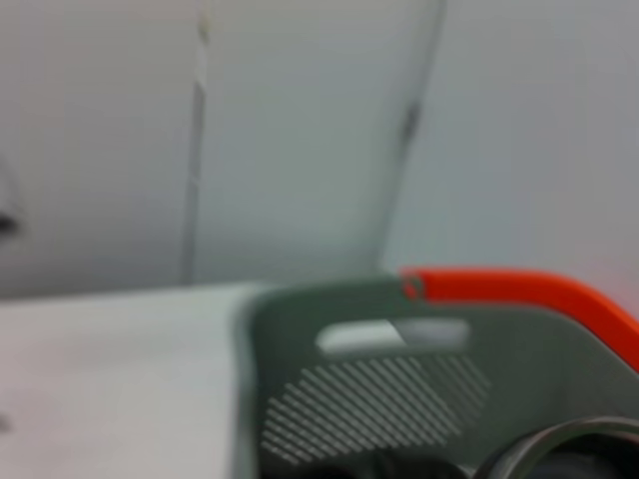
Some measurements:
Q1. Find the real distance, not the image one, between the point at 470,18 and the point at 55,459. [metres] Round it.
A1. ~0.50 meters

Q2. Find the real distance, not the image one, between the point at 260,335 and the point at 85,371. [metres] Round it.
A2. ~0.23 meters

Q3. Find the real distance, not the image one, between the point at 463,211 and the point at 95,68. [metres] Round it.
A3. ~0.37 meters

Q4. Can you tell how much farther the camera is from the point at 226,316 than from the point at 260,335? [metres] Round it.
A4. ~0.24 meters

